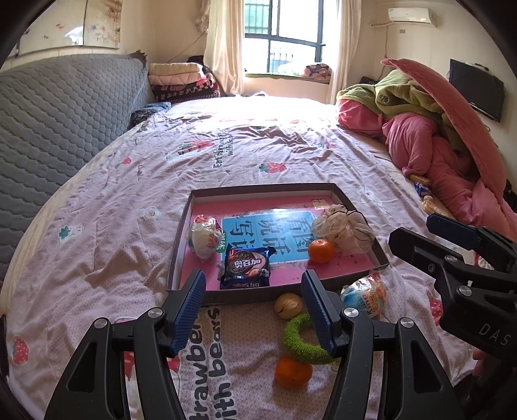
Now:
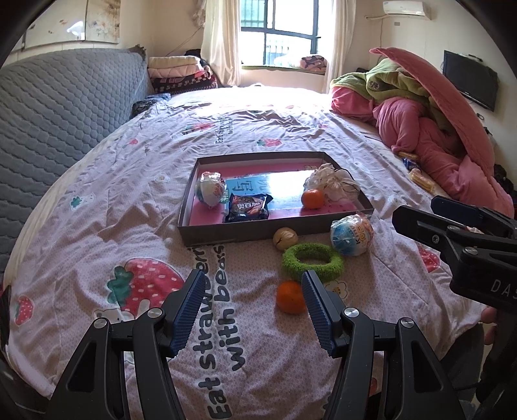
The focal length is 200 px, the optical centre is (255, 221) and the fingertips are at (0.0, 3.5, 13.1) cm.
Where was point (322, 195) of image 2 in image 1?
[332, 247]
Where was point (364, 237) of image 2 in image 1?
[376, 307]
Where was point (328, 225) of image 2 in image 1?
[337, 286]
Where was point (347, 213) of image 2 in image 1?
[360, 273]
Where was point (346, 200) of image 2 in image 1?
[358, 250]
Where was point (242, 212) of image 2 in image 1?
[239, 273]
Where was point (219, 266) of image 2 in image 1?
[214, 337]
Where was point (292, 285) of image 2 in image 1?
[293, 364]
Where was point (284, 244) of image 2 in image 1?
[287, 314]
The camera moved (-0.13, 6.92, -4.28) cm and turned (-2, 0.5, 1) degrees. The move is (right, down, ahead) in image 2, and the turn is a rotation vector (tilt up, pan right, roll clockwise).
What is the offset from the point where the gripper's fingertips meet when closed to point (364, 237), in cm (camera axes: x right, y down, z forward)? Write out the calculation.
Match in image 1: (376, 307)
Lens distortion: too large to triangulate
Estimated depth ≈ 23.1 cm
Right of the camera ≈ 14.2 cm
Down from the camera ≈ 2.1 cm
Offset = (right, down, depth) - fingertips = (14.2, 2.1, 23.1) - (0.0, 3.5, 13.1) = (14.2, -1.4, 10.0) cm
Is that point where the fingertips would close? no
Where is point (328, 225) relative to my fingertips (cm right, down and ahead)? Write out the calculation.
Match in image 1: (337, 286)
Lens distortion: too large to triangulate
Estimated depth ≈ 28.5 cm
Right of the camera ≈ 10.9 cm
Down from the camera ≈ 0.6 cm
Offset = (right, down, depth) - fingertips = (10.9, 0.6, 28.5) - (0.0, 3.5, 13.1) = (10.9, -2.9, 15.4) cm
Is that point where the fingertips would close? no
